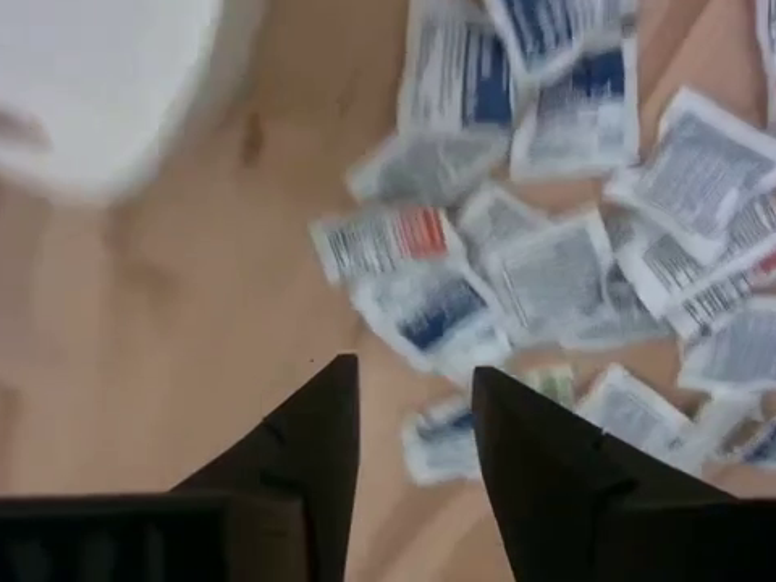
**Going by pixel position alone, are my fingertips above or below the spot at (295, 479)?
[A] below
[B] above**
B

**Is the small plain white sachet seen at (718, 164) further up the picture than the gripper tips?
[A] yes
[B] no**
A

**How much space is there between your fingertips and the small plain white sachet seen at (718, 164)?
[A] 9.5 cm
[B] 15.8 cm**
B

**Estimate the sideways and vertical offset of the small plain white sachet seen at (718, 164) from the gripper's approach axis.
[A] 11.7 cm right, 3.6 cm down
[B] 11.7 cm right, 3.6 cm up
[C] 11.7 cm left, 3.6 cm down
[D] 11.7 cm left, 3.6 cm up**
B

